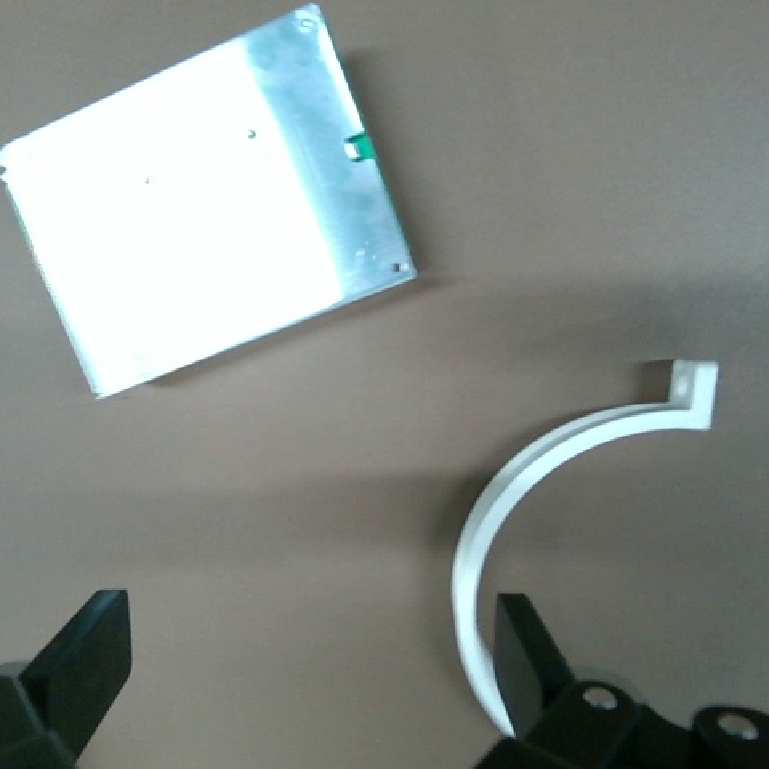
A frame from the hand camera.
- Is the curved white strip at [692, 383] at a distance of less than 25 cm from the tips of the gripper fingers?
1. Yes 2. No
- 1
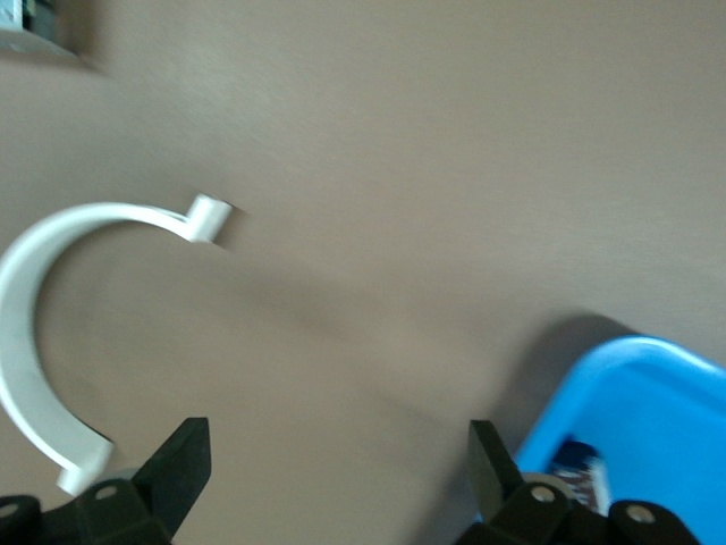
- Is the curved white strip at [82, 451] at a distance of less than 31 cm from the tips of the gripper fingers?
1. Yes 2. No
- 1
